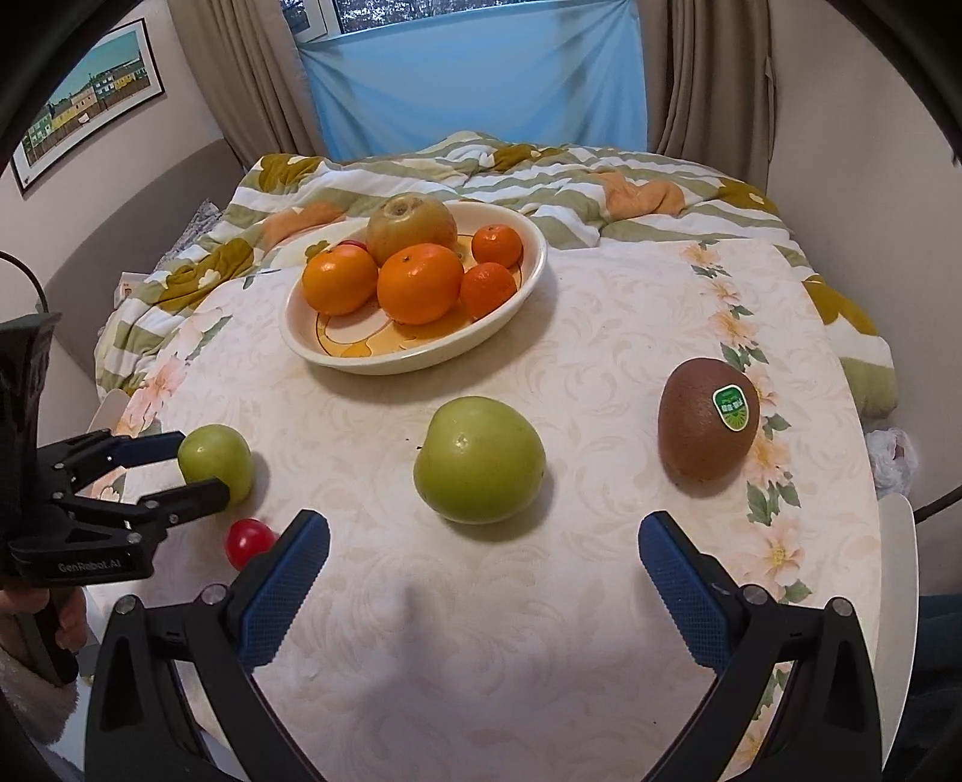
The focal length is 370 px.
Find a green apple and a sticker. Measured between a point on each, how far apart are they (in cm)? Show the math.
Green apple: pixel (479, 468), depth ≈ 13.7 cm
Sticker: pixel (729, 400), depth ≈ 13.7 cm
Gap in the image plane ≈ 11.3 cm
Depth gap = 13.7 − 13.7 = 0.0 cm
Total distance = √(gap in the image plane² + depth gap²) = √(11.3² + 0.0²) = 11.3 cm
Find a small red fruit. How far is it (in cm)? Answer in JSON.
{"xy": [248, 539], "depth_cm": 15.3}
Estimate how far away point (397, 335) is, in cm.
24.3
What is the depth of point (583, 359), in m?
0.214
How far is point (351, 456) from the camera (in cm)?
20.0
